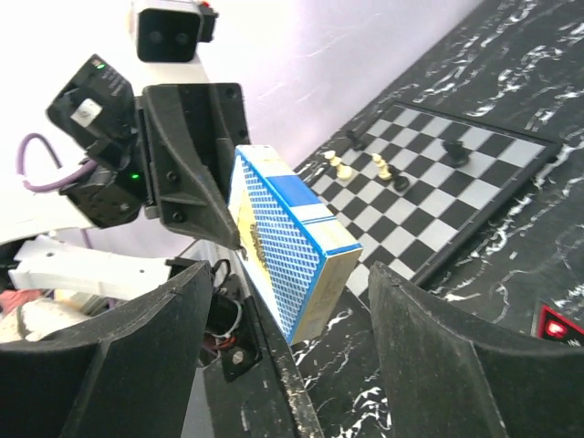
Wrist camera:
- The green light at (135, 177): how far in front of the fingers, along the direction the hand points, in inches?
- 6.9 inches.
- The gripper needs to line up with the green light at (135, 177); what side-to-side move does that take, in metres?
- Left 0.151 metres.
